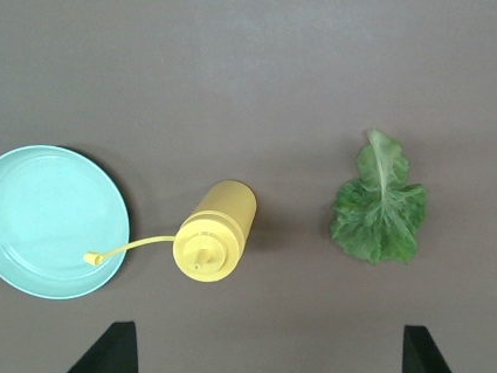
Test item: indicate whether the yellow squeeze bottle located at (212,239) is located left or right of the gripper.
[A] left [B] right
=> A
Relative to the gripper, how far over to the left or right is the green lettuce leaf located at (380,212)?
[A] right by 107 mm [B] left by 107 mm
=> A
Camera-to-yellow squeeze bottle located at (212,239) range?
[A] 231 mm [B] 401 mm
=> B
How far must I push the gripper forward so the fingertips line up with the green lettuce leaf located at (380,212)?
[A] 1620 mm [B] 3311 mm [C] 792 mm [D] 388 mm
=> D
